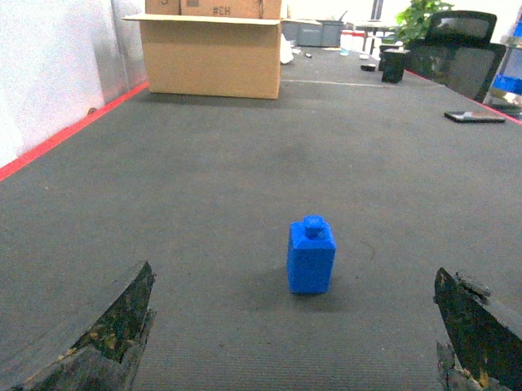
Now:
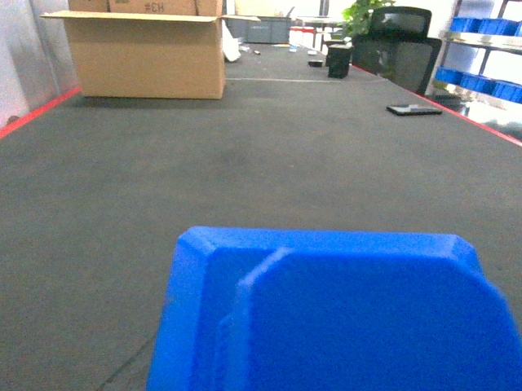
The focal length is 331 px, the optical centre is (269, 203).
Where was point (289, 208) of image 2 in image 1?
[350, 204]
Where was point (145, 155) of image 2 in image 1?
[211, 148]
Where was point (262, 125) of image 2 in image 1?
[318, 126]
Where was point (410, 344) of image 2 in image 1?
out of view
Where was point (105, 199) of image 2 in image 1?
[179, 185]
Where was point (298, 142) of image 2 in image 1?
[354, 144]
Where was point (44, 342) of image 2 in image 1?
hidden
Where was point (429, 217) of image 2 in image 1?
[492, 222]
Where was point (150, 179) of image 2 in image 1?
[217, 170]
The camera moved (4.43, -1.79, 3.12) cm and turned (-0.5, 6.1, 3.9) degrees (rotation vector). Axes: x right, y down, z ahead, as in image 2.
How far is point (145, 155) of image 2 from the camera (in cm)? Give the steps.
In image 1: (211, 148)
Lens distortion: small
Without the rotation = (211, 148) rotated by (0.5, -6.1, -3.9) degrees = (170, 149)
Shift in x = 170 - 145 = 25 px
Pixels from centre = 170 - 269 = -99 px
Depth = (focal length × move right - pixels from centre × move ahead) / shift = (331 × 4.43 - (-99) × 3.12) / 25 = (1466.33 - (-308.88)) / 25 = 1775.21 / 25 = 71.0 cm
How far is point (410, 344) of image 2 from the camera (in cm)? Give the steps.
In image 1: out of view, so can't triangulate
Depth by eye ≈ 6.4 cm
